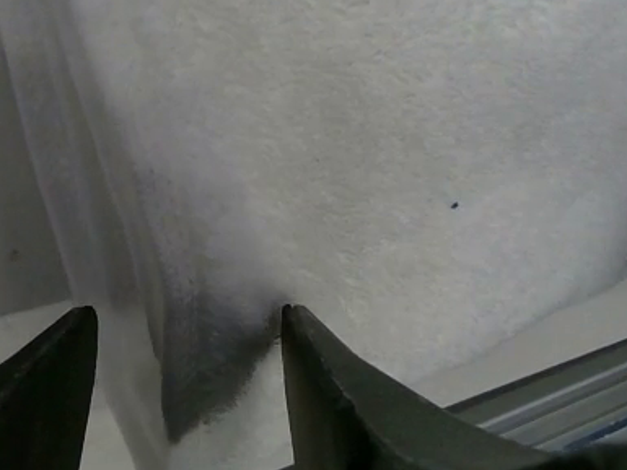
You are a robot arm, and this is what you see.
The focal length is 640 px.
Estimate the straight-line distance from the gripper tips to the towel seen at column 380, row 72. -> That's about 6.8 centimetres.
